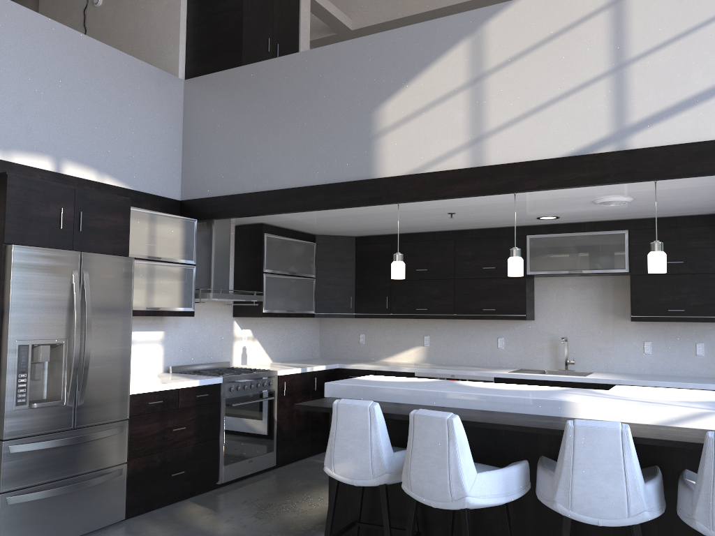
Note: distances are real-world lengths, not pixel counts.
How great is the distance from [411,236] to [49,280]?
3798mm

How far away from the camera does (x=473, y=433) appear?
3475mm

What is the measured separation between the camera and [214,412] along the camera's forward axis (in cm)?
489

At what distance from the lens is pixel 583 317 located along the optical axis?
599 cm

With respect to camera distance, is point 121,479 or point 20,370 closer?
point 20,370

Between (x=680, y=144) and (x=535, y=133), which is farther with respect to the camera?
(x=535, y=133)

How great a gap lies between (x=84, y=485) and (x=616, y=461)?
119 inches

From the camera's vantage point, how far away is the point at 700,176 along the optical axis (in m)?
3.53

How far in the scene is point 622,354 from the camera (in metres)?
5.79

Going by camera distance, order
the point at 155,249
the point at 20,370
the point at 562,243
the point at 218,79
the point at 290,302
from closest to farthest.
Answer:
the point at 20,370, the point at 155,249, the point at 218,79, the point at 562,243, the point at 290,302

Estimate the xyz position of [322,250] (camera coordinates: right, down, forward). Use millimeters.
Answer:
(-387, -301, 6798)

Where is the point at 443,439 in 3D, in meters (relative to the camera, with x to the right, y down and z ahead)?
(0.39, 0.74, 2.84)

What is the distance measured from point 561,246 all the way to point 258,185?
285 centimetres

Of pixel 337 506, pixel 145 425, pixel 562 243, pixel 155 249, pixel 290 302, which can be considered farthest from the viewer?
pixel 290 302

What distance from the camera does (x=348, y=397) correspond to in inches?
153

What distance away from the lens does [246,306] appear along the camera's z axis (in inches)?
237

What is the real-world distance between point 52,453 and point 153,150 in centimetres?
266

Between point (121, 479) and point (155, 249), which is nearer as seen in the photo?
point (121, 479)

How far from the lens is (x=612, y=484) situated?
2.61 m

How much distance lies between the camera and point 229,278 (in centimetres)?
563

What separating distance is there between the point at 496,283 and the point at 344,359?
2063 mm

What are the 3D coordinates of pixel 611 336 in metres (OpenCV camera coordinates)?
(2.40, 0.56, 5.85)

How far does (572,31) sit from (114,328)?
351 cm
